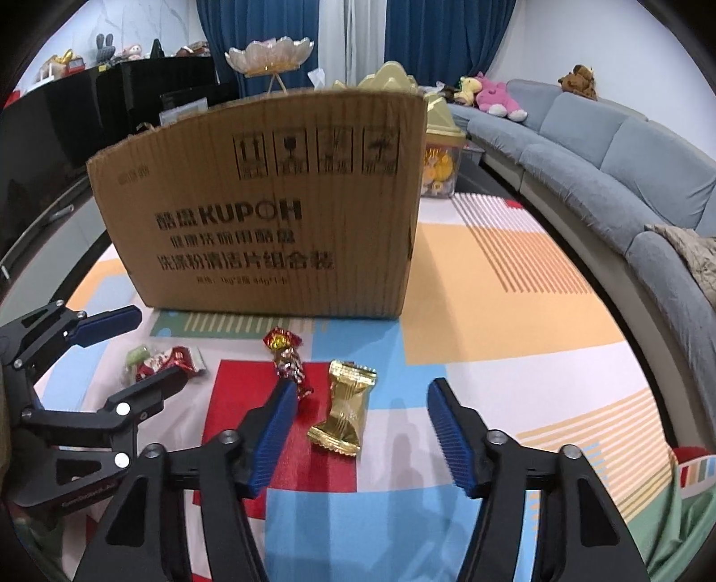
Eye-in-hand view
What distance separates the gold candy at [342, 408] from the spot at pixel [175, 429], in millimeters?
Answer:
115 mm
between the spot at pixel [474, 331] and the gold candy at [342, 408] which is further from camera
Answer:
the spot at pixel [474, 331]
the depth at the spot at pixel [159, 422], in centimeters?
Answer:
14.0 cm
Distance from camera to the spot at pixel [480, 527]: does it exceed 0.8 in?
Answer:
yes
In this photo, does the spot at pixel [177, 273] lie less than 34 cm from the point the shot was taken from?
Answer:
yes
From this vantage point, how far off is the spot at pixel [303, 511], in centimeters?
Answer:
11.4 cm
